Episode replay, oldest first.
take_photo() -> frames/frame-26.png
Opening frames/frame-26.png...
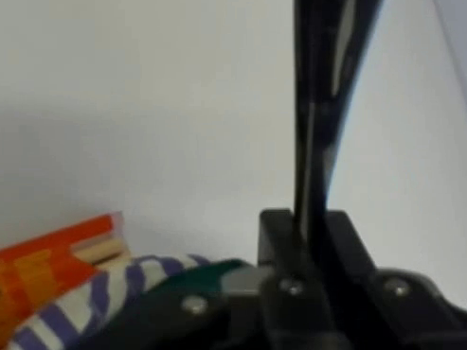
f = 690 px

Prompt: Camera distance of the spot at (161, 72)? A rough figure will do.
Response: 25 centimetres.

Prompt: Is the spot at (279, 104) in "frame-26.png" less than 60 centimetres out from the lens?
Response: Yes.

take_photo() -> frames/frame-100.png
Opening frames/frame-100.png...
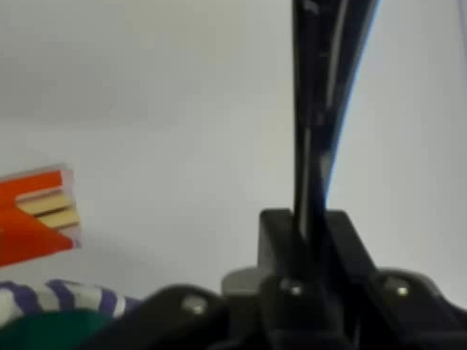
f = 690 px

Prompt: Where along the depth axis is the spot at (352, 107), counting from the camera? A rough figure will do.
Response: 31 centimetres.

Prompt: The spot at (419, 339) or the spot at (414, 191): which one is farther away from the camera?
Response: The spot at (414, 191).

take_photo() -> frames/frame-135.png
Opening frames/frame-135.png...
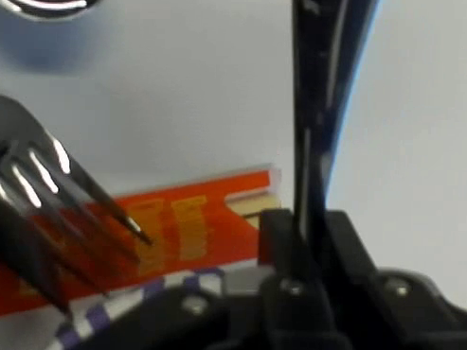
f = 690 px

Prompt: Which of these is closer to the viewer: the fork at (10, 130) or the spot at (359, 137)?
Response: The fork at (10, 130).

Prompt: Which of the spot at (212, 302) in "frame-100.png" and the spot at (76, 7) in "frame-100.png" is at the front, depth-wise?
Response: The spot at (212, 302) in "frame-100.png".

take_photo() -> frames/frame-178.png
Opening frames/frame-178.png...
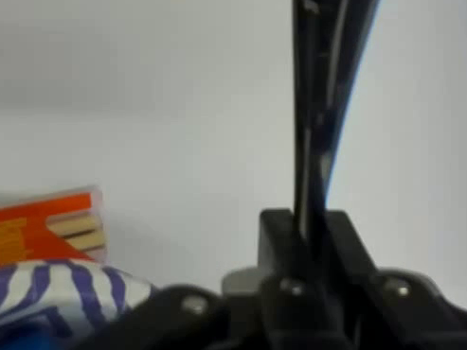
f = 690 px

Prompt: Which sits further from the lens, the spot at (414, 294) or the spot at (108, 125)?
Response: The spot at (108, 125).

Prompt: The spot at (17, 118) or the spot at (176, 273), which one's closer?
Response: The spot at (17, 118).

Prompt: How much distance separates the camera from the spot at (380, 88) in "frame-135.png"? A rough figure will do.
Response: 25 centimetres.

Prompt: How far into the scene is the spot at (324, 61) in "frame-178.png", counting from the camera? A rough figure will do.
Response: 14 centimetres.

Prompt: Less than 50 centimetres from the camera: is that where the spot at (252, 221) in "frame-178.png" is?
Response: Yes.

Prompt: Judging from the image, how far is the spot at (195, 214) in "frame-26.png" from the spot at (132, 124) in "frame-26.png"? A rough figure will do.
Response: 4 centimetres.

